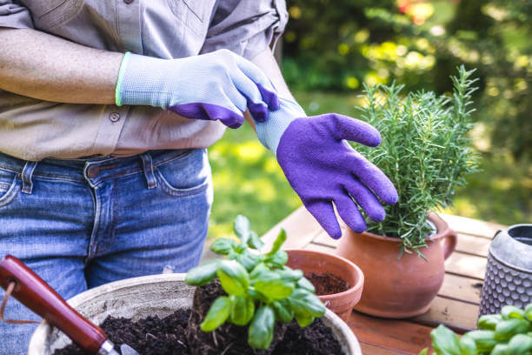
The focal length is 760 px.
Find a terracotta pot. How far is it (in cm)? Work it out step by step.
Pixel: (396, 273)
Endpoints: (365, 277), (454, 250)
Apparent span = √((454 - 365)² + (277 - 250)²) = 93 px
Real span ≈ 12.6 cm
Distance = focal length × real span / apparent span = 760 × 12.6 / 93 = 103.0 cm
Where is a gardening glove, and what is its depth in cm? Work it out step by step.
Pixel: (197, 86)
Endpoints: (119, 77), (275, 95)
Apparent span = √((275 - 119)² + (95 - 77)²) = 157 px
Real span ≈ 20.1 cm
Distance = focal length × real span / apparent span = 760 × 20.1 / 157 = 97.3 cm
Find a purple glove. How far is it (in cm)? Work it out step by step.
Pixel: (329, 165)
Endpoints: (278, 111), (379, 221)
Apparent span = √((379 - 278)² + (221 - 111)²) = 149 px
Real span ≈ 19.2 cm
Distance = focal length × real span / apparent span = 760 × 19.2 / 149 = 97.9 cm
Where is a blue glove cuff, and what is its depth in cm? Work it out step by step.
Pixel: (277, 123)
Endpoints: (262, 143), (295, 103)
Apparent span = √((295 - 262)² + (143 - 103)²) = 52 px
Real span ≈ 7.1 cm
Distance = focal length × real span / apparent span = 760 × 7.1 / 52 = 103.8 cm
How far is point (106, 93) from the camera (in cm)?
97.2
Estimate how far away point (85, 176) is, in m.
1.034
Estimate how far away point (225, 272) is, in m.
0.707
